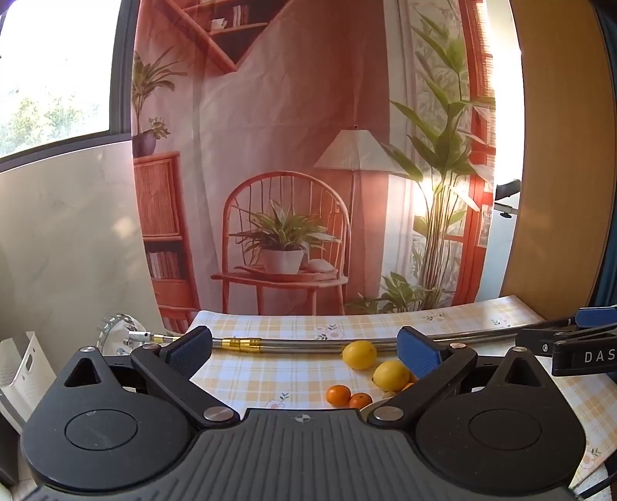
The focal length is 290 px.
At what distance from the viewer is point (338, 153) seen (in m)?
0.81

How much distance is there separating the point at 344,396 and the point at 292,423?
404mm

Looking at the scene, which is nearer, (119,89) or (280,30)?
(280,30)

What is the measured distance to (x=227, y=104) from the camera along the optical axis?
0.77 m

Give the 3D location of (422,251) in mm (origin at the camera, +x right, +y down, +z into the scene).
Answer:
(394, -31, 898)

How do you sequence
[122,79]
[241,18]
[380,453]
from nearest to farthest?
[380,453] < [241,18] < [122,79]

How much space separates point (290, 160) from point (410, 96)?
0.42 meters

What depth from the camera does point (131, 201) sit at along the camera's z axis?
3.477ft

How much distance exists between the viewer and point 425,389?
2.68 inches

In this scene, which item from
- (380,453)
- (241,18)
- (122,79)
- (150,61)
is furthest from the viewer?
(122,79)

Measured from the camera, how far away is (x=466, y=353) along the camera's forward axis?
0.08m

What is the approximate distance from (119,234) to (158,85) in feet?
2.14

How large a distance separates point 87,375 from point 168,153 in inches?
36.37

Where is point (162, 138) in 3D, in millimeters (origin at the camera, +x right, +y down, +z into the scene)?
(-460, -402, 807)

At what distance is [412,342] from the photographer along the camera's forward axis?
0.12 m

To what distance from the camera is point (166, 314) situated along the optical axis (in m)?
1.05

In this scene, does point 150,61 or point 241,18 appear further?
point 150,61

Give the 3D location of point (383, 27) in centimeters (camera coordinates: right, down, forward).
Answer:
(24.7, -71.2, 64.0)

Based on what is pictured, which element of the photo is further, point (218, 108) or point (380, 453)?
point (218, 108)

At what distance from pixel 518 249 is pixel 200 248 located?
1036 millimetres

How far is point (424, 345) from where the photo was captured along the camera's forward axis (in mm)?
108

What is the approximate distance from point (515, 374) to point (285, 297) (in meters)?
0.94

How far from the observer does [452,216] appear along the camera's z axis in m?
0.84
